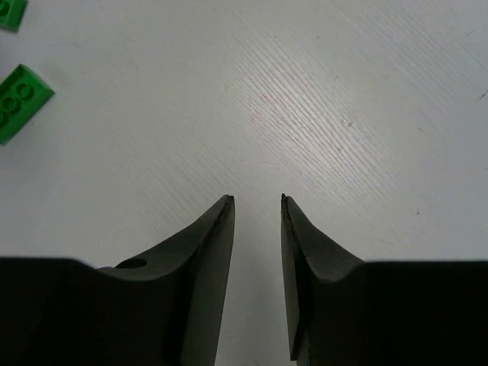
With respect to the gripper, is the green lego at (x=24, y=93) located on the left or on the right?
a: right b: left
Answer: b: left
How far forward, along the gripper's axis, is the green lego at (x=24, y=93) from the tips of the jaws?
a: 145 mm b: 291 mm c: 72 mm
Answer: a: 145 mm
